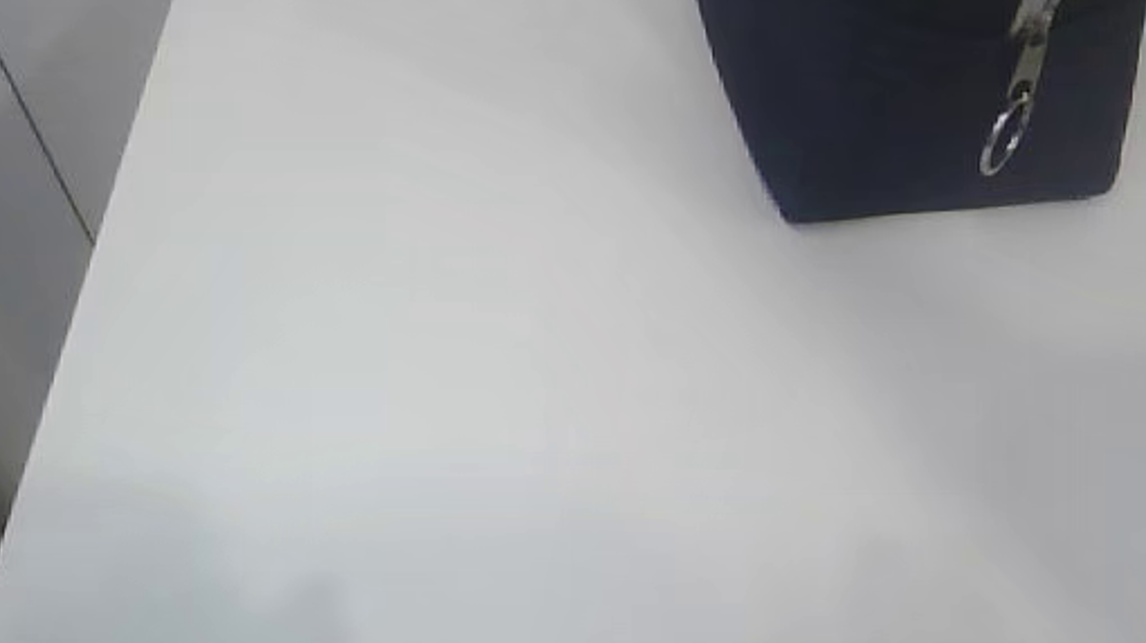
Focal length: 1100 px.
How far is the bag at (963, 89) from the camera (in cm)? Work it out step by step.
True span ≈ 15.4 cm
Edges: (726, 89), (1131, 89)
Span in pixels = 1131 - 726 = 405 px
Depth = focal length × true span / span in pixels = 1100 × 15.4 / 405 = 41.8 cm
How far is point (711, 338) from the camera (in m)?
0.427
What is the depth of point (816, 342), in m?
0.423
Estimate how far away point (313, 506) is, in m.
0.390
